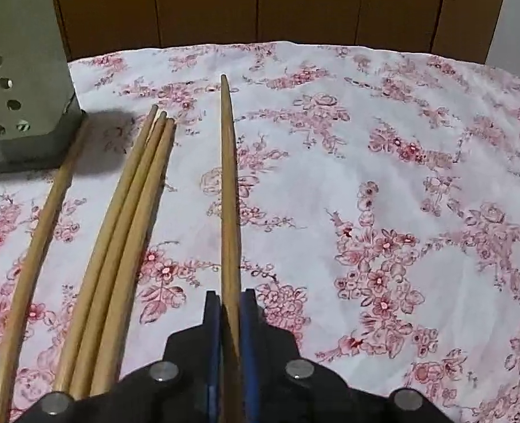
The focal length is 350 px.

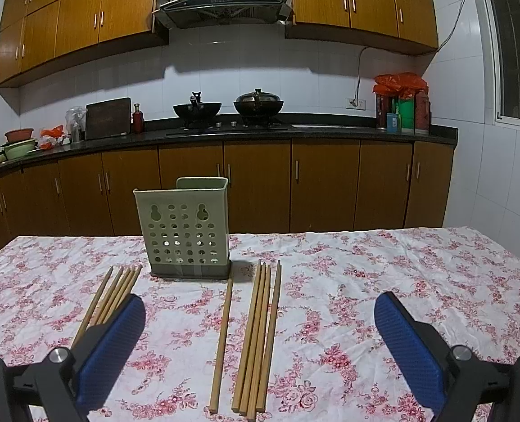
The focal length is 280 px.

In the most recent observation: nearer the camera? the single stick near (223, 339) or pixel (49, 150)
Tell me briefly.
Closer: the single stick near (223, 339)
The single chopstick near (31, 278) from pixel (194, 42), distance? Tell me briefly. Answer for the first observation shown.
Just about 1327mm.
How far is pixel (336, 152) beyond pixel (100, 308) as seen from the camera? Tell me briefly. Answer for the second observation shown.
By about 1216mm.
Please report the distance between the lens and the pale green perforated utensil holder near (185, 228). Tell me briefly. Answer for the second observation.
Estimated at 385mm.
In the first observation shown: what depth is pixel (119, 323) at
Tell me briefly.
Roughly 122mm.
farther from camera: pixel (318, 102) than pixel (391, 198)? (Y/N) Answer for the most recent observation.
Y
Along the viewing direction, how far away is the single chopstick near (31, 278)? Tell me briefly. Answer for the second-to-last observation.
Roughly 130mm.
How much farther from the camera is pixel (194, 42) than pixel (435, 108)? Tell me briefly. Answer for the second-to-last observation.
About 1002mm.
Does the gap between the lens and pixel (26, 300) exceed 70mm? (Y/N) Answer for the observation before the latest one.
Y
